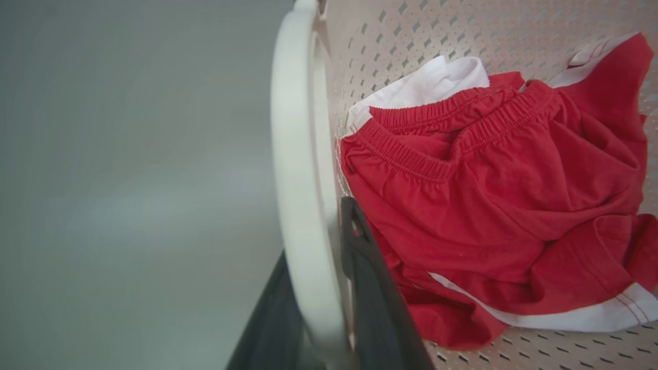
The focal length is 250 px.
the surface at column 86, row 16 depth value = 0.319 meters.
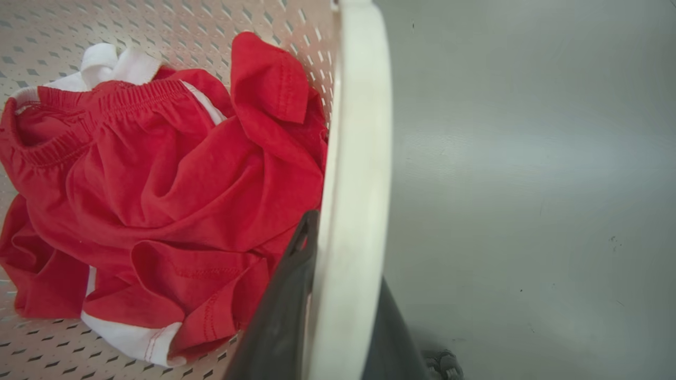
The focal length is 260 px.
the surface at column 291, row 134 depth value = 0.156 meters.
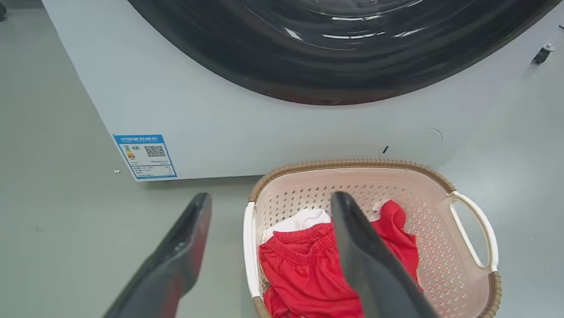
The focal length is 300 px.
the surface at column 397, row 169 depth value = 0.437 meters.
